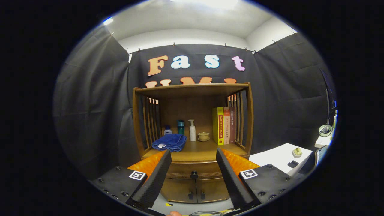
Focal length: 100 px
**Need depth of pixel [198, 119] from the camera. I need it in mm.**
850 mm.

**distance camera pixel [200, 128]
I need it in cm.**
84.7 cm.

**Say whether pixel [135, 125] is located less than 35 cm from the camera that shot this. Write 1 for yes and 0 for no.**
0

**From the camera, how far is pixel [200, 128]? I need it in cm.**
84.6 cm.

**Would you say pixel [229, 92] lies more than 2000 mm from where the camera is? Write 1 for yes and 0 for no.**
0

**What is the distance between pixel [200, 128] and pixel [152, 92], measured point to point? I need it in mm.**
543 mm.

